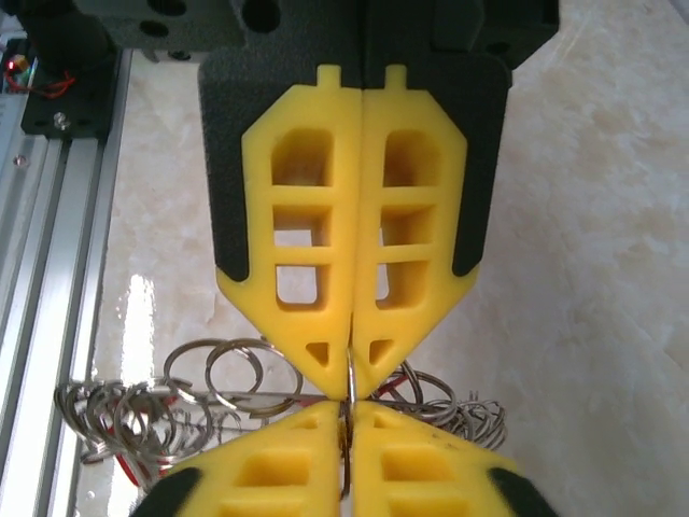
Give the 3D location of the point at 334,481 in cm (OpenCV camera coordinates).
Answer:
(-0.2, 3.2, 6.2)

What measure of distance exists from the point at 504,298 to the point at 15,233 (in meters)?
0.396

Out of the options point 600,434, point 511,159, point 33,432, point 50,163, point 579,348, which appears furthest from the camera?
point 511,159

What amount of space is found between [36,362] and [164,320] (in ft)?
0.285

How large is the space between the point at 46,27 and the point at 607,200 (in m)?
0.531

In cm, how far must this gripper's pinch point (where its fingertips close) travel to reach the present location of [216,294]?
25.2

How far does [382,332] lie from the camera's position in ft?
0.277

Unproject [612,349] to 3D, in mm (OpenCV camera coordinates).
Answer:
(216, 70, 339)

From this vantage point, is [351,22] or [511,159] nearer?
[351,22]

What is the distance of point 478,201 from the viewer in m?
0.078

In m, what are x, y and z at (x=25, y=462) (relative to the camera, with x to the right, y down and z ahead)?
(-0.199, 0.124, 0.262)

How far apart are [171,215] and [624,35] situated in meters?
0.600

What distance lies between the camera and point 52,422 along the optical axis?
0.273 meters

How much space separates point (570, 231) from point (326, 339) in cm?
37.4

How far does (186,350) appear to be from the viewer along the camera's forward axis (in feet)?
0.982

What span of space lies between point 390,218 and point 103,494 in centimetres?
27.9

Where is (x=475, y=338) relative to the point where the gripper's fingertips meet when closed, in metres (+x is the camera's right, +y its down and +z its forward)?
(0.102, 0.024, 0.238)

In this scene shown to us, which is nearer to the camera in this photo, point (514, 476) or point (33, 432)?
point (514, 476)

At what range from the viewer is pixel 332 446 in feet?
0.233

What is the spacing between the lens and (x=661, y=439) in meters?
0.310

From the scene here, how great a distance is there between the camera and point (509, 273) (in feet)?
1.185

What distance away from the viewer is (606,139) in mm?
450

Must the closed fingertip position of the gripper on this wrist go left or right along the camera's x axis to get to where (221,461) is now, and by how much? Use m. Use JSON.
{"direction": "left", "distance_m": 0.020}

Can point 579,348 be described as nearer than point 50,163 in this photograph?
Yes

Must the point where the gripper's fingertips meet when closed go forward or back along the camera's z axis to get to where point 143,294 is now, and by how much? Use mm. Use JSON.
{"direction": "forward", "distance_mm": 225}

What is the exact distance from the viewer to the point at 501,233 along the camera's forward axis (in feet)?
1.246

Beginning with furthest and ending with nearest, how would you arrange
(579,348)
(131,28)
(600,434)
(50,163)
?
(50,163) > (579,348) > (600,434) > (131,28)
